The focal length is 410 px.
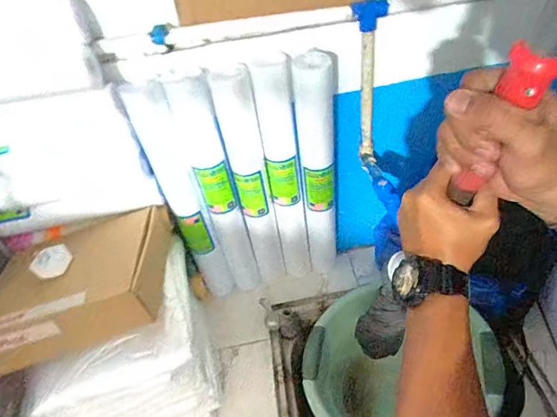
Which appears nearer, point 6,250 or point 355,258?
point 6,250

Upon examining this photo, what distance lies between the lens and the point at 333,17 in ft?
2.001

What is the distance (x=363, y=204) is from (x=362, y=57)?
361 millimetres

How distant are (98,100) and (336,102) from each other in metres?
0.378

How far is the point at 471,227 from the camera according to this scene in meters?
0.367

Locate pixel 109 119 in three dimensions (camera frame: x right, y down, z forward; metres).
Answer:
(-0.255, -0.136, 0.644)

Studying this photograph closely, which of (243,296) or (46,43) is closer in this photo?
(46,43)

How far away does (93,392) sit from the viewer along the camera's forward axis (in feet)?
2.018

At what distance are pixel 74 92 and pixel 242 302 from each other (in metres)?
0.566

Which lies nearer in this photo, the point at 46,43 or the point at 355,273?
the point at 46,43

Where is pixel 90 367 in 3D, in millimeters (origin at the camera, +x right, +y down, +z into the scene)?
(-273, 231, 618)

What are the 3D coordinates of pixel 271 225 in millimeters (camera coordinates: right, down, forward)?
(-14, 35, 846)

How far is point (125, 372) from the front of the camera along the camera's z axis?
24.46 inches

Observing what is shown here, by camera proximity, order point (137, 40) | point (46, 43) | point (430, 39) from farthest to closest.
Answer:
1. point (430, 39)
2. point (137, 40)
3. point (46, 43)

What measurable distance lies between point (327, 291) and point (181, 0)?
0.635 metres

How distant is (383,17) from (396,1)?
29 millimetres

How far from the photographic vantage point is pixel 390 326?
0.647 m

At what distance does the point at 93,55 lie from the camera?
59.9cm

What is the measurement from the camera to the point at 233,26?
24.34 inches

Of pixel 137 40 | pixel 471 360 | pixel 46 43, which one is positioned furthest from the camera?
pixel 137 40

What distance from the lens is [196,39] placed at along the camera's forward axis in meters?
0.643

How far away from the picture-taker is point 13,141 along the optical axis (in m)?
0.643

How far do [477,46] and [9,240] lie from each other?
0.905 metres
